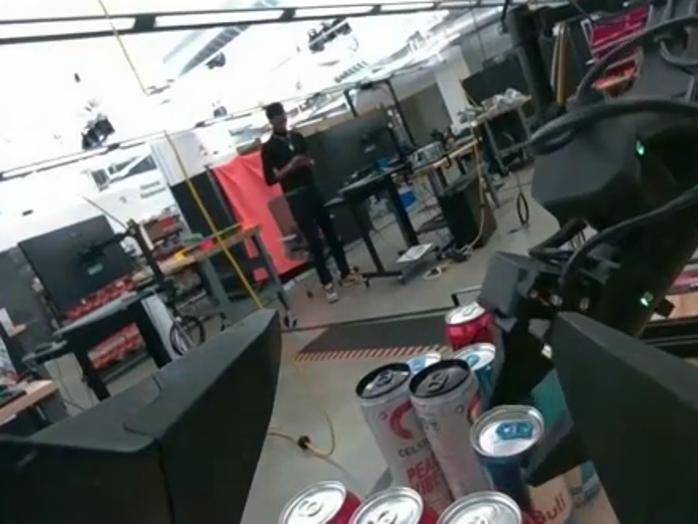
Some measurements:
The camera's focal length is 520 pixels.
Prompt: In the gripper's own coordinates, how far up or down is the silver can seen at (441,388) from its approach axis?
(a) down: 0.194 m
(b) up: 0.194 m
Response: a

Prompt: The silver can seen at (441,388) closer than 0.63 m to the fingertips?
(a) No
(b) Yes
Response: b

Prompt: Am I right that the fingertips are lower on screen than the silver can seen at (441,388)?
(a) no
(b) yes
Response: a

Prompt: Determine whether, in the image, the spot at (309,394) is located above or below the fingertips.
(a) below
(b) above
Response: a

